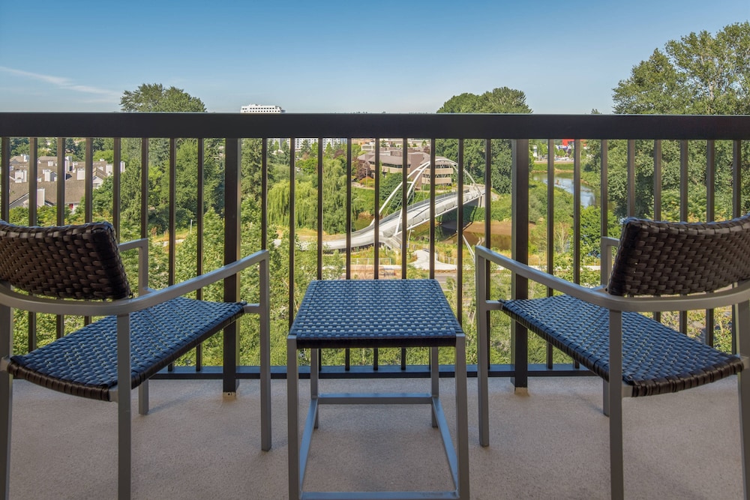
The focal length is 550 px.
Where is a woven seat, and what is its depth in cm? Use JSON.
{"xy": [637, 345], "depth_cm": 145.9}
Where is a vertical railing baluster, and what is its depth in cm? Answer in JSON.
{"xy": [232, 255], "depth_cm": 205.9}
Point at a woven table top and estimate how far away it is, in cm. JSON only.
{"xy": [375, 314], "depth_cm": 149.1}
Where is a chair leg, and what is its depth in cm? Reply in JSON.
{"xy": [482, 353], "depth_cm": 176.6}
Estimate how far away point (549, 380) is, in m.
2.228
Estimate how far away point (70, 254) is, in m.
1.218
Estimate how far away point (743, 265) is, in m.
1.305
